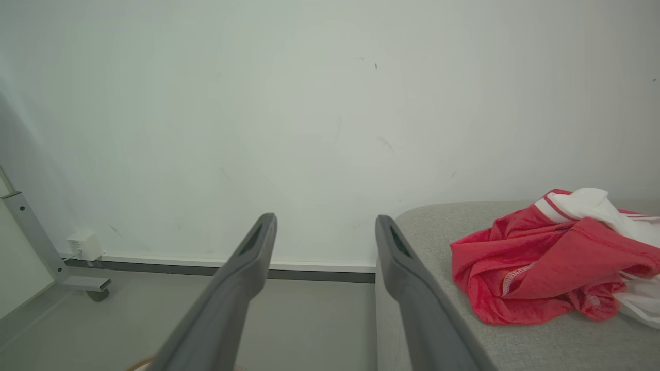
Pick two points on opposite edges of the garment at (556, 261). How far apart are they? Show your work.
Actual size ≈ 12.2 cm
Opposite edges: (552, 190), (559, 314)
Apparent size = √((559 - 552)² + (314 - 190)²) = 124 px
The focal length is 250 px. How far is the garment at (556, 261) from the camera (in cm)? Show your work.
Distance from the camera = focal length · actual size / apparent size = 250 · 12.2 / 124 = 24.6 cm
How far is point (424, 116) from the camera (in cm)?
55.0
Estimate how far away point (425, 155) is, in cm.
58.9
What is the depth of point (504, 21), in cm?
45.0
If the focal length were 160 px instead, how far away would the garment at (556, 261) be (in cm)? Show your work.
Distance from the camera = focal length · actual size / apparent size = 160 · 12.2 / 124 = 15.7 cm
